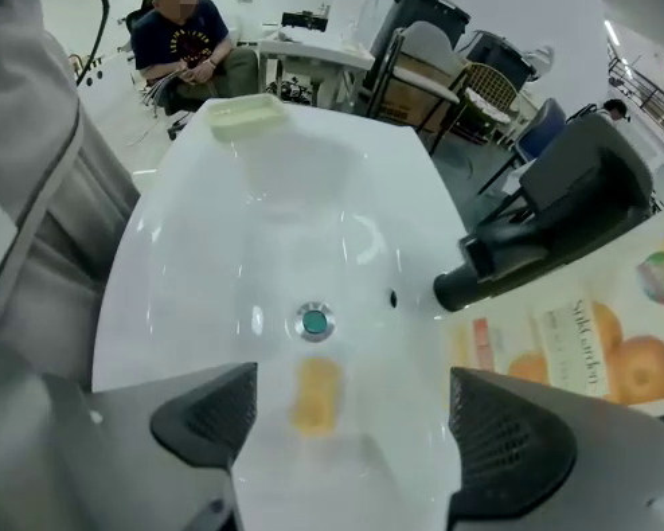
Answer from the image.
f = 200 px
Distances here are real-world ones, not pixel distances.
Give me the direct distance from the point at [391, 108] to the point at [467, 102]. Around 57.2 cm.
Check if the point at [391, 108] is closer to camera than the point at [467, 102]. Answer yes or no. No.
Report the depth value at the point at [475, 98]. Around 88.6 cm.
